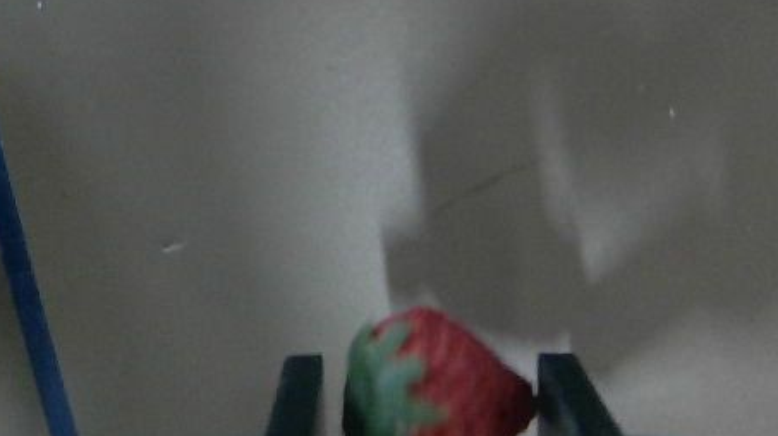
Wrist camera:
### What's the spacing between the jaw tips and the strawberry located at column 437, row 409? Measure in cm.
2.5 cm

